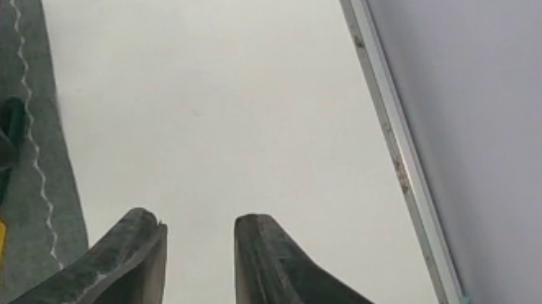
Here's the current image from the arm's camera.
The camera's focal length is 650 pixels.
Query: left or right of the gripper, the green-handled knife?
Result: Easy: left.
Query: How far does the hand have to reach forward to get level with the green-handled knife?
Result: 24.2 cm from the fingertips.
